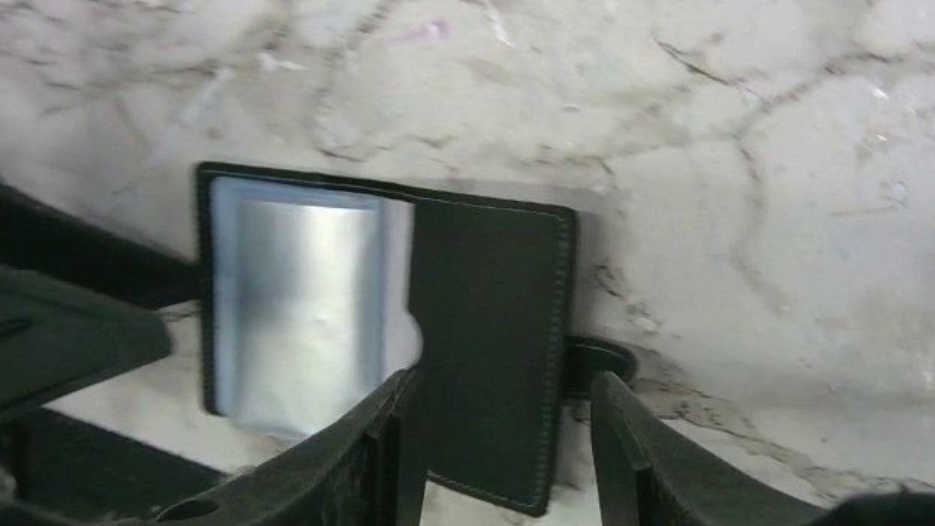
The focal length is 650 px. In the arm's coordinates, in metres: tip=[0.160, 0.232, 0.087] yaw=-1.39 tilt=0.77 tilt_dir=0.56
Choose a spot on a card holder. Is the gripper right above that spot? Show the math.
Card holder: at (502, 363)
Going straight down, the gripper lands at: (593, 325)
Offset right in the image ≈ -0.029 m
Offset up in the image ≈ -0.013 m
Image right, in the arm's axes = (cos(yaw), sin(yaw)) = (cos(-1.39), sin(-1.39)) = (0.180, -0.984)
Image up, in the arm's axes = (-sin(yaw), cos(yaw)) = (0.984, 0.180)
Move = offset right * image right + offset up * image up = -0.029 * (0.180, -0.984) + (-0.013) * (0.984, 0.180) = (-0.018, 0.026) m
New position = tip + move = (0.160, 0.232) + (-0.018, 0.026) = (0.142, 0.258) m
Distance to move = sqrt((-0.018)^2 + 0.026^2) = 0.032 m
Lined up (within 0.02 m)? 0.032 >= 0.02, so no
